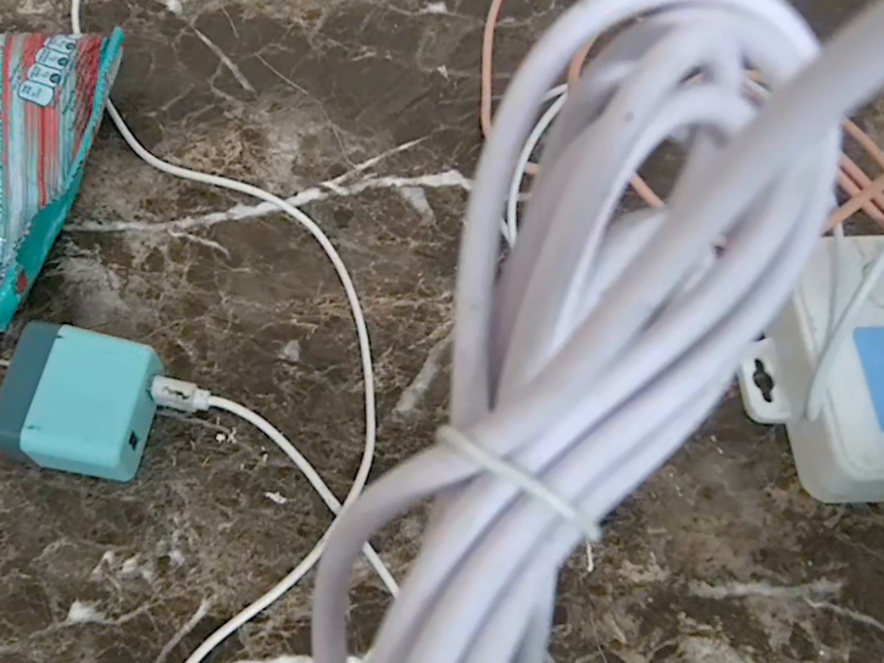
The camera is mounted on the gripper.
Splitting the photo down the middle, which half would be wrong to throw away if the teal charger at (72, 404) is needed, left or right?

left

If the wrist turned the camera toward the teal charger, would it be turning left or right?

left

